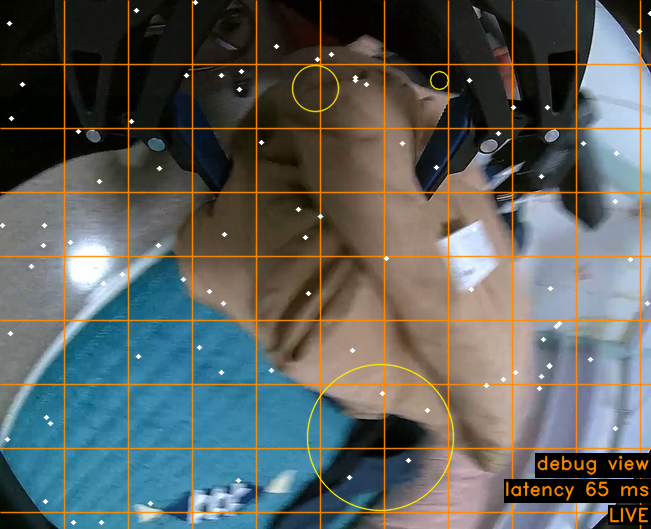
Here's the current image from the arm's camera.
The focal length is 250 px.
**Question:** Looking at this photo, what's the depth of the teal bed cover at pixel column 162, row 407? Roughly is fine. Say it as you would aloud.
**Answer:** One hundred twenty-eight millimetres

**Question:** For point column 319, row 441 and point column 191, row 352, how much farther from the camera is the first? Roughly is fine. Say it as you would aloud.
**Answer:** Eighty-four millimetres

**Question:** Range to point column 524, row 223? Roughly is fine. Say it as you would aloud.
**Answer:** Five hundred eighty-six millimetres

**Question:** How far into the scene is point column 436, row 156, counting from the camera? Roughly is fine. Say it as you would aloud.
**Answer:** Eighty-three millimetres

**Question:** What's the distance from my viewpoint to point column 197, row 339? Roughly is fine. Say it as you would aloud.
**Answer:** One hundred fifty-one millimetres

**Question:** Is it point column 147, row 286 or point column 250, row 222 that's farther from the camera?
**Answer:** Point column 147, row 286

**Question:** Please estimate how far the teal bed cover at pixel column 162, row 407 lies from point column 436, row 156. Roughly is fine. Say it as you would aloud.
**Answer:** Two hundred nineteen millimetres

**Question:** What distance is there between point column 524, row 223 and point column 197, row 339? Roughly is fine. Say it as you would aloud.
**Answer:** Eight hundred forty-five millimetres

